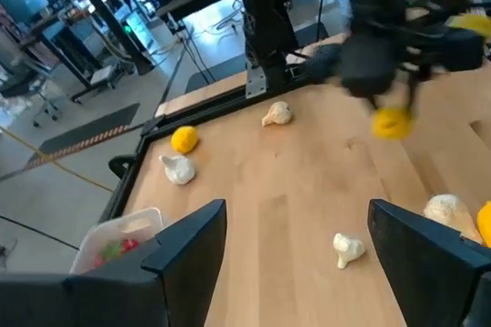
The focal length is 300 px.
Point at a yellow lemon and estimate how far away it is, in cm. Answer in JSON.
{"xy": [185, 137], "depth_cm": 63.1}
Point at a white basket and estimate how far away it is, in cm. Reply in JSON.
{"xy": [138, 225], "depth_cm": 45.9}
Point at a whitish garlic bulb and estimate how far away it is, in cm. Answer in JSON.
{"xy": [280, 114], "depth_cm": 56.7}
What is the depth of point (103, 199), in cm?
237.9
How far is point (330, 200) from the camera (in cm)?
42.5
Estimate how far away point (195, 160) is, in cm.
62.5
